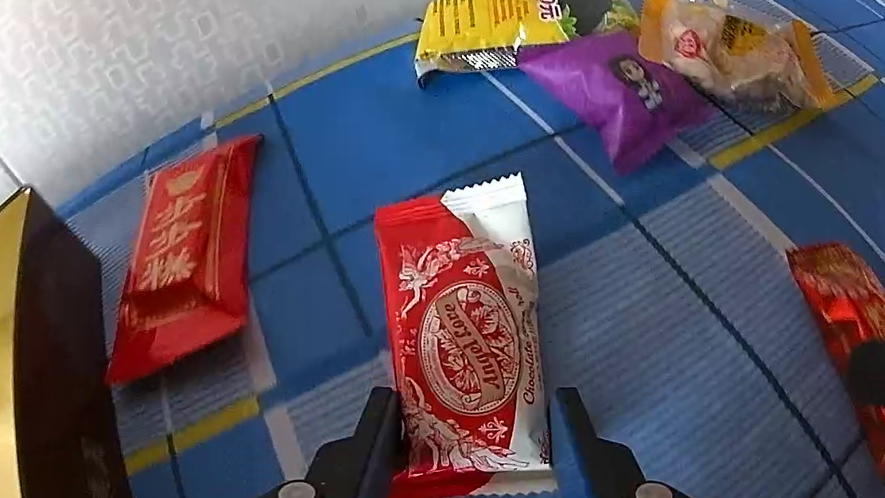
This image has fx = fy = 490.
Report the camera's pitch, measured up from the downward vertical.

Approximately 37°

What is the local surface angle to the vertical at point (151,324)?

Approximately 83°

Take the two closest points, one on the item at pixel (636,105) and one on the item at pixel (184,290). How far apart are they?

Approximately 12 cm

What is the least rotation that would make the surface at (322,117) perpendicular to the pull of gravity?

Approximately 0°

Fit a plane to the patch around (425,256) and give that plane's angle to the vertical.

Approximately 83°

